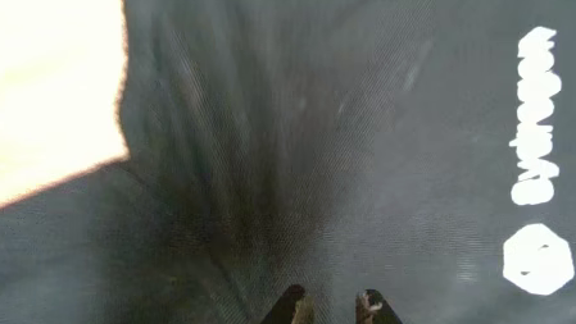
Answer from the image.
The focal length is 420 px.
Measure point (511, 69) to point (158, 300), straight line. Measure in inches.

6

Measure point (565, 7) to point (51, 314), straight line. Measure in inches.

9

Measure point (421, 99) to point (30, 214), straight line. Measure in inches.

6

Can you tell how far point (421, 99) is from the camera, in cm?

15

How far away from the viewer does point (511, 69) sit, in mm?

151

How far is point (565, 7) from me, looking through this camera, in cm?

15

